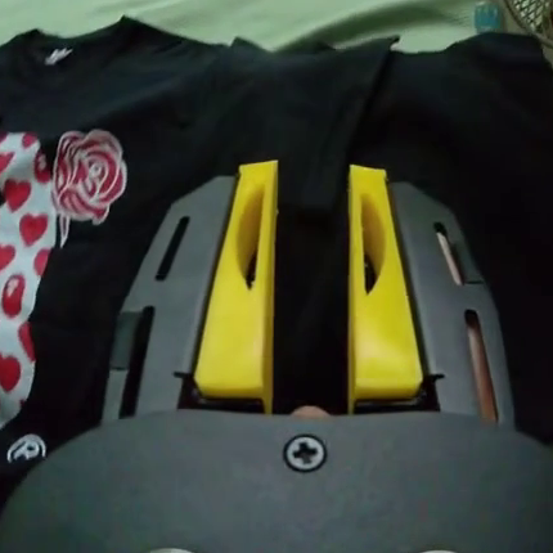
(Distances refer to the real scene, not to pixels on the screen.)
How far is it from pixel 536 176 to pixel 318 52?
10.85 inches

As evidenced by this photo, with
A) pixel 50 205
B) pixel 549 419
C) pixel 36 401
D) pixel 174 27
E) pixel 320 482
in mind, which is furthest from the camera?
pixel 174 27

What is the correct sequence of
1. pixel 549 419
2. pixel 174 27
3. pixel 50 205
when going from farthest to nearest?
pixel 174 27 > pixel 50 205 > pixel 549 419

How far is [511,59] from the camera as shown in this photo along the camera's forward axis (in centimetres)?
21.1

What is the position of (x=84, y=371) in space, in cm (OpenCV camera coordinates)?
(-16.4, 8.8, 29.1)

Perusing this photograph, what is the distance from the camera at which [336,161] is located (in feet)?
0.769

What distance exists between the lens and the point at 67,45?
395mm

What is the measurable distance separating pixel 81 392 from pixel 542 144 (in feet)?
1.387

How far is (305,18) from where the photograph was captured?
0.394 m

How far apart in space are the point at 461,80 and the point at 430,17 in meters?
0.270

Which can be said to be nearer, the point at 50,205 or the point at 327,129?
the point at 327,129

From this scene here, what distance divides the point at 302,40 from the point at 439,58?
0.611 ft

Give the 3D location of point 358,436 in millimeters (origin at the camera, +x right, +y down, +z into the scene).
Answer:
(12, 26, 54)

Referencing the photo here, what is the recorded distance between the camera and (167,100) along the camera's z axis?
0.340m

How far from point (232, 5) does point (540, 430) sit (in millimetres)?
586

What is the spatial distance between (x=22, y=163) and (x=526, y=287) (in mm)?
492

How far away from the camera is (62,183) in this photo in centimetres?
34.4

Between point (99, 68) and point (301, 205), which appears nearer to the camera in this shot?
point (301, 205)

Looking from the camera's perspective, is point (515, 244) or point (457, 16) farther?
point (457, 16)

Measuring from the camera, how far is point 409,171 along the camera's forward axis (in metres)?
0.228

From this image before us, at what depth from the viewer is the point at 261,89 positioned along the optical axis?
25.0 cm

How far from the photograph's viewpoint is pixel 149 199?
12.85 inches

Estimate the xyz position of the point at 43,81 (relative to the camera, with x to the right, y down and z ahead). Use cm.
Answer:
(-32.7, -23.6, 38.3)
